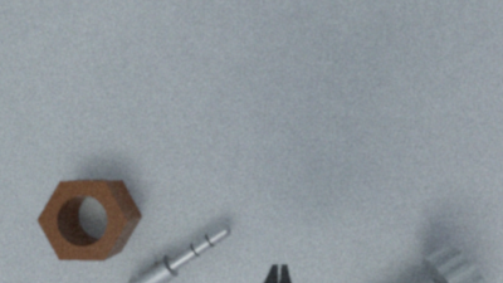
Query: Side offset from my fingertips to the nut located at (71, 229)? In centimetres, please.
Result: left by 8.9 centimetres
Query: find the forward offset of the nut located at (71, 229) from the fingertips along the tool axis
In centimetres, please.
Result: about 2.4 centimetres
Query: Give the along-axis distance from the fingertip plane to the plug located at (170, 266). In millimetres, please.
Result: about 22 millimetres
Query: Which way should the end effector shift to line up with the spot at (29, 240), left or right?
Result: left
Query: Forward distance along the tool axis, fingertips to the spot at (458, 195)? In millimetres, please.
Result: about 37 millimetres
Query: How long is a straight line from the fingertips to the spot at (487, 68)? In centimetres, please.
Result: about 12.5 centimetres
